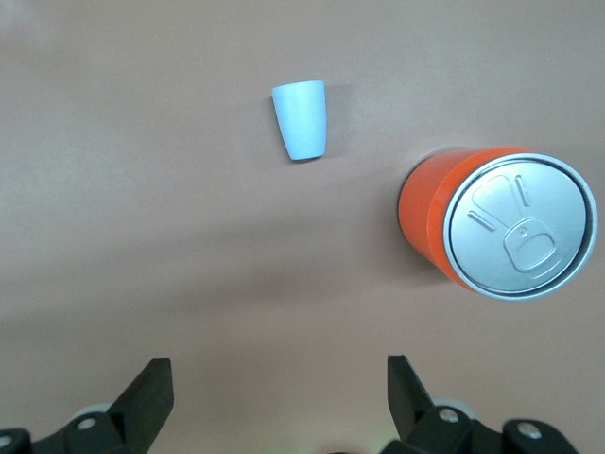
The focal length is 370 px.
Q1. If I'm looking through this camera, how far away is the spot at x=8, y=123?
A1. 0.604 meters

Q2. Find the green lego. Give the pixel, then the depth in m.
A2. no green lego in this image

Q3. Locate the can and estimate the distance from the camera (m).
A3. x=496, y=226, 0.397 meters

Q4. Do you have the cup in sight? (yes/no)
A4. yes

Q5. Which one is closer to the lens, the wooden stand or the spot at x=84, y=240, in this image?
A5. wooden stand not visible

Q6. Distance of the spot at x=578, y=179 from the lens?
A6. 0.381 meters

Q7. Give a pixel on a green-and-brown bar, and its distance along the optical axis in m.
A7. not visible

